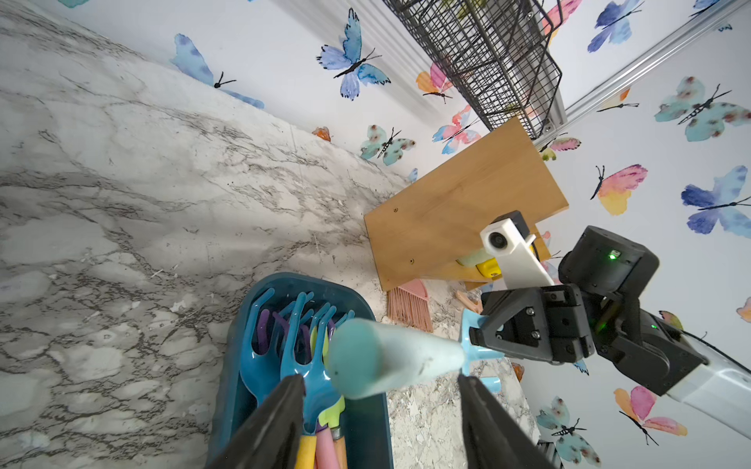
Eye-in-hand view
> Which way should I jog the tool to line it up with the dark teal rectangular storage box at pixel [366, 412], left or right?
left
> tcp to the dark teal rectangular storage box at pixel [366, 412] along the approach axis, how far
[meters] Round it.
0.12 m
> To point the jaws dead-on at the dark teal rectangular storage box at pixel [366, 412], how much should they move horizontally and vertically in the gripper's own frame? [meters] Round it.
left 0.01 m, then down 0.21 m
